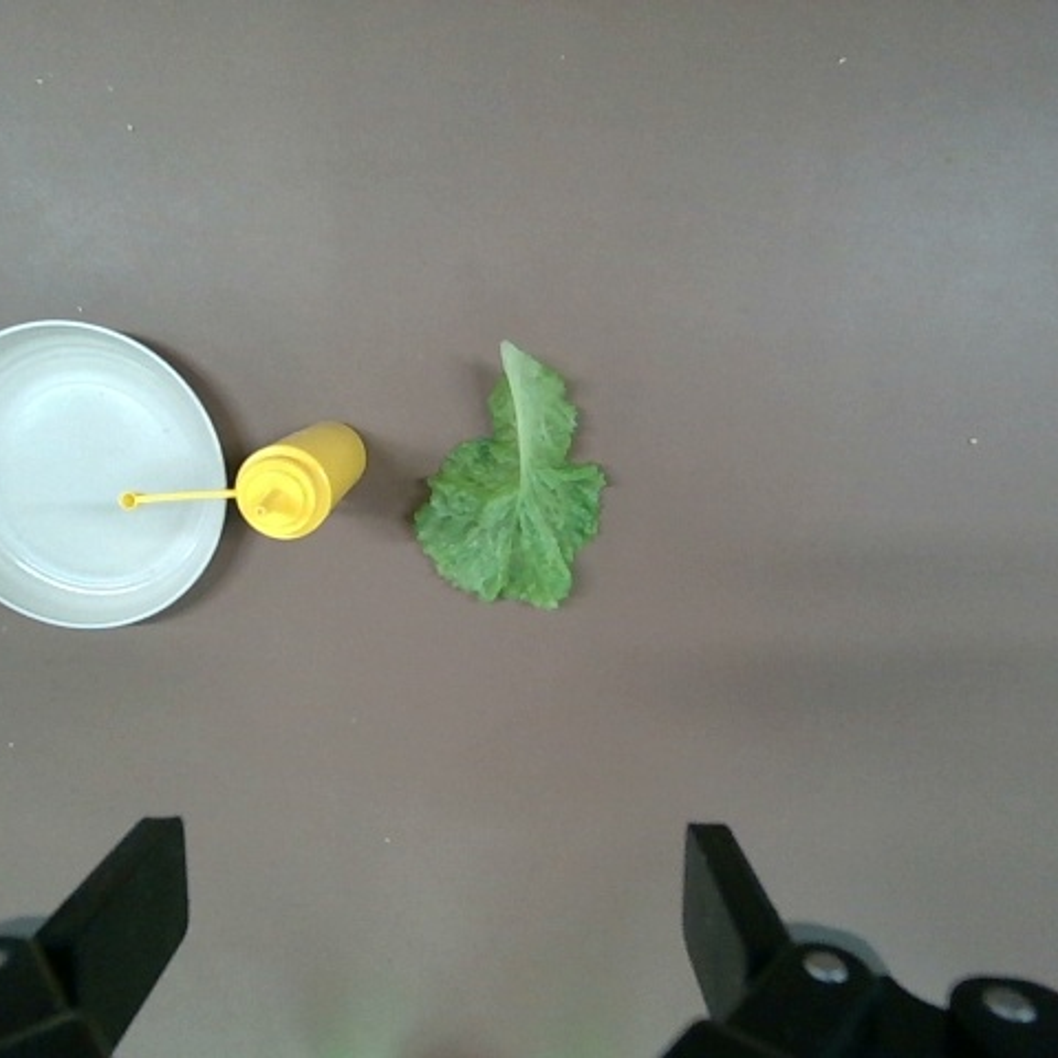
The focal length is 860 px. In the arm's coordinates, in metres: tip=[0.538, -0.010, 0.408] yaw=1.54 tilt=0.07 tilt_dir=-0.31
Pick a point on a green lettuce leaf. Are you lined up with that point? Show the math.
Green lettuce leaf: pixel (505, 519)
Spot straight below the gripper: (488, 512)
Error right in the image ≈ 0.011 m
Error up in the image ≈ -0.004 m
Image right, in the arm's axes = (cos(yaw), sin(yaw)) = (cos(1.54), sin(1.54)) = (0.031, 1.000)
Image up, in the arm's axes = (-sin(yaw), cos(yaw)) = (-1.000, 0.031)
Move = error right × image right + error up × image up = 0.011 × (0.031, 1.000) + (-0.004) × (-1.000, 0.031) = (0.004, 0.011) m
Goal = tip + move = (0.538, -0.010) + (0.004, 0.011) = (0.542, 0.001) m
Distance to move = √(0.004² + 0.011²) = 0.012 m
Lined up (within 0.02 m)? 0.012 < 0.02, so yes
